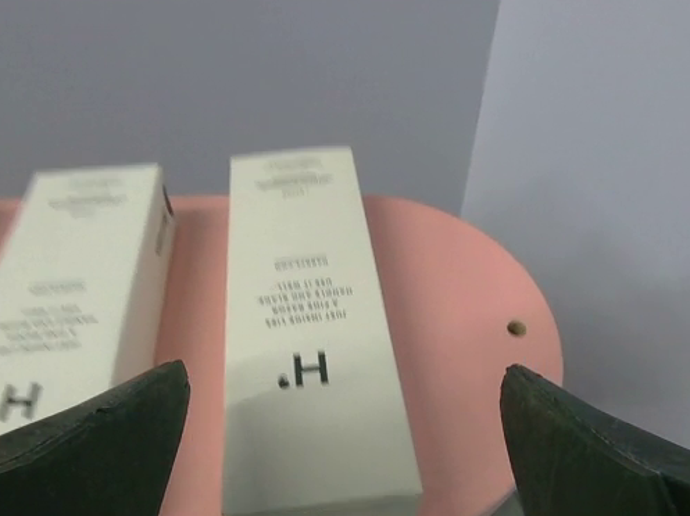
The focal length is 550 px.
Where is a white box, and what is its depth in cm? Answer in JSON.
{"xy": [318, 468], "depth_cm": 15.7}
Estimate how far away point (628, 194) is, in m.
0.350
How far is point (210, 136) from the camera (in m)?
0.445
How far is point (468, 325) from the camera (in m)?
0.231
